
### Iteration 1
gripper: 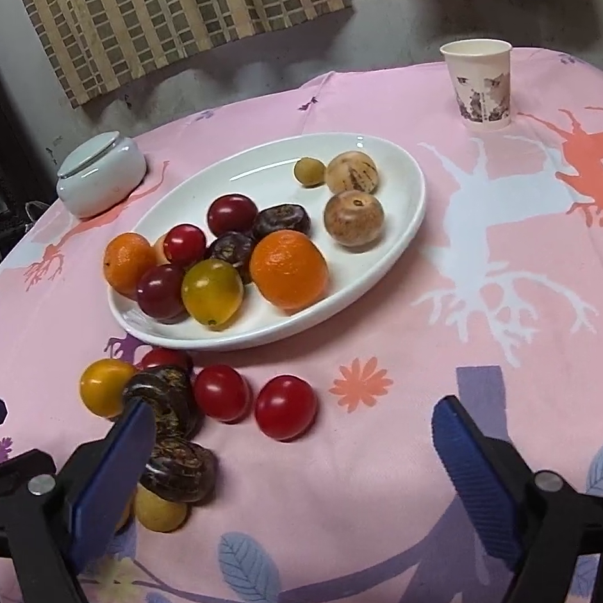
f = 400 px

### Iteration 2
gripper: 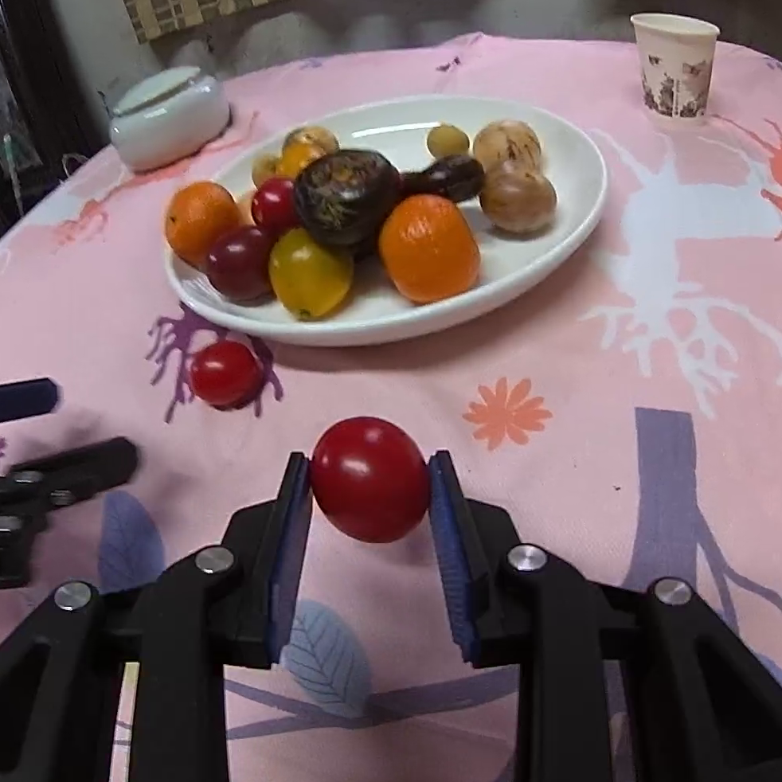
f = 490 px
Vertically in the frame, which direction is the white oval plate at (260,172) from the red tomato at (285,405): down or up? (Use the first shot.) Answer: Up.
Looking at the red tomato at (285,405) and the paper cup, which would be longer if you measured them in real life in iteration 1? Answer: The paper cup.
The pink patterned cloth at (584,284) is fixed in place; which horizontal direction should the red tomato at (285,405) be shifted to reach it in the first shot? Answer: Right.
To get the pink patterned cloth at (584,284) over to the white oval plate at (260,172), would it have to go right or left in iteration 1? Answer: Left.
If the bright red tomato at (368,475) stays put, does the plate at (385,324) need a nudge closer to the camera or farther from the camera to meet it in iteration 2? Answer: Closer.
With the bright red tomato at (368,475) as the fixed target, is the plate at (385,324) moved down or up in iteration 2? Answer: Down.
